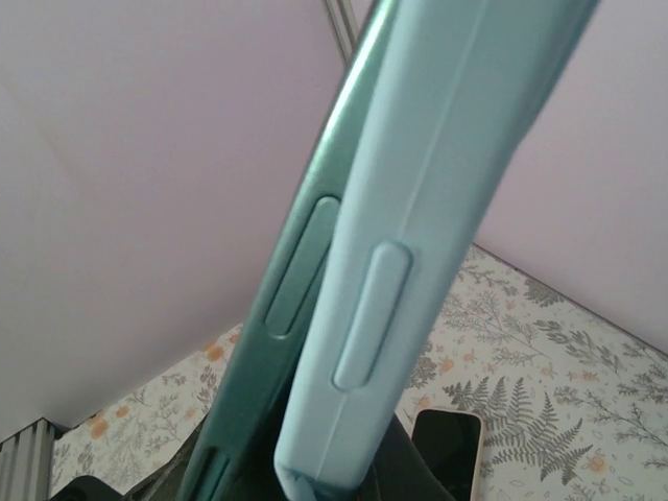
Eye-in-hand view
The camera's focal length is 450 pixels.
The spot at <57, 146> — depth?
roughly 0.582 metres
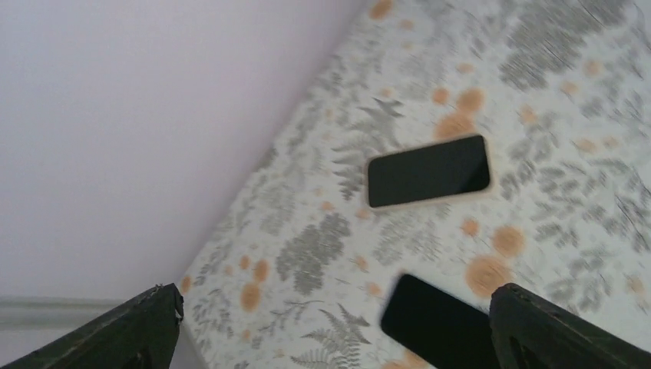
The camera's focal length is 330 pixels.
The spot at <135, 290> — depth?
roughly 0.553 metres
